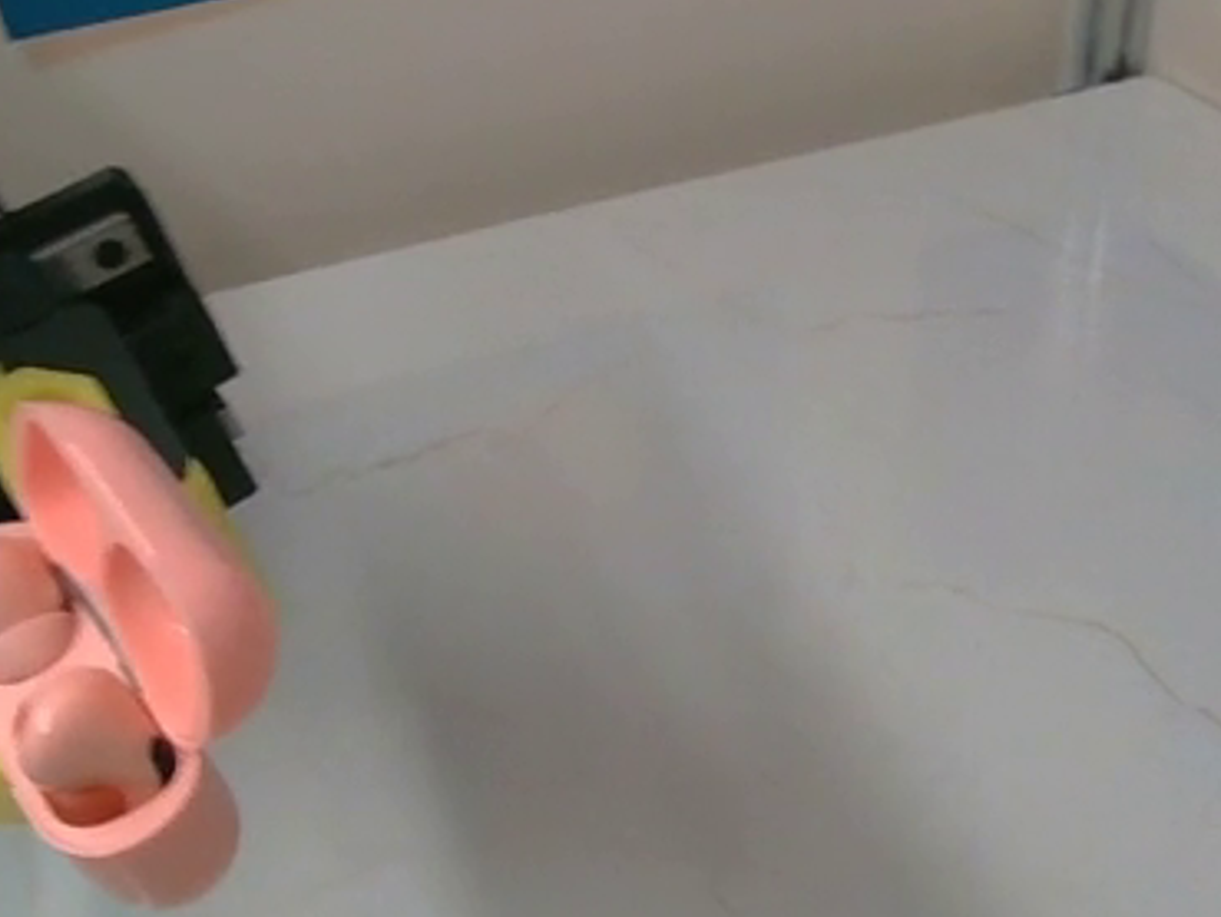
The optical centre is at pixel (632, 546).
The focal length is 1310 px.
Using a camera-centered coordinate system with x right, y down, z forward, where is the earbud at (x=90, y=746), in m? (-0.066, 0.024, 0.157)
